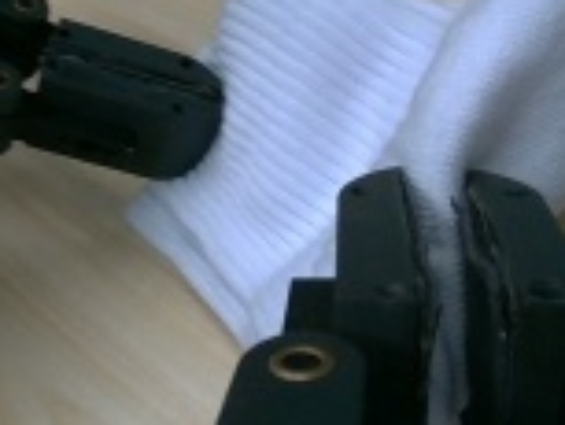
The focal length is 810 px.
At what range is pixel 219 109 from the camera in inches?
7.07

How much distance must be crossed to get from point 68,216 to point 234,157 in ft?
0.243

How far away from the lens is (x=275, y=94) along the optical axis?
0.168 meters

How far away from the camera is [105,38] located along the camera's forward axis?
0.592 feet

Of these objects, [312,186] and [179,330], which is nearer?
[312,186]

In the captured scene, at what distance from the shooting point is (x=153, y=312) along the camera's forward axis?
0.204m

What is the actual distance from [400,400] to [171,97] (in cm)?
11.8

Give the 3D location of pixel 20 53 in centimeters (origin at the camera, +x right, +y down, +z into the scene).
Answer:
(-5.7, -3.5, 18.3)

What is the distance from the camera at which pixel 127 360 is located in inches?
7.94

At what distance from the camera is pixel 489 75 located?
8.7 cm

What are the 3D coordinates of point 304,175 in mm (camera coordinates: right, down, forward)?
(5, -7, 160)

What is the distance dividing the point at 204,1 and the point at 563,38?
168 mm

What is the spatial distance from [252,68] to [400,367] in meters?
0.113

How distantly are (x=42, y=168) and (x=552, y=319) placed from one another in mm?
202

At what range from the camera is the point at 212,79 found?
18.3 centimetres

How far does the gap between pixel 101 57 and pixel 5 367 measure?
9.2 cm

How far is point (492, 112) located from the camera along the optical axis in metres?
0.089

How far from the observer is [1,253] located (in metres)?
0.238

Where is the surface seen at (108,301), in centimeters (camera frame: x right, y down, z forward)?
(-4.4, 2.3, 21.2)
